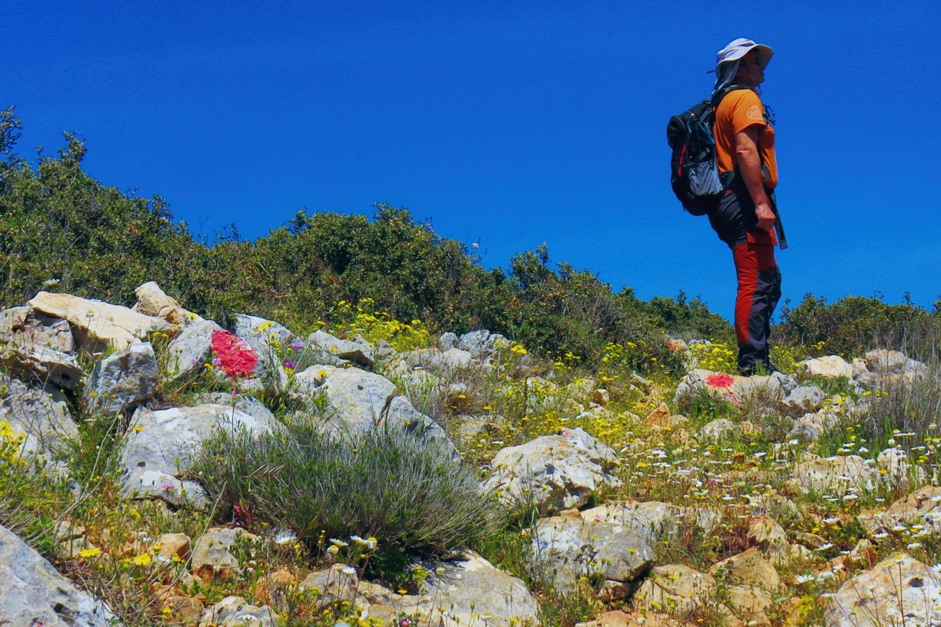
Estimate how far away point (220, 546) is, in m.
4.76
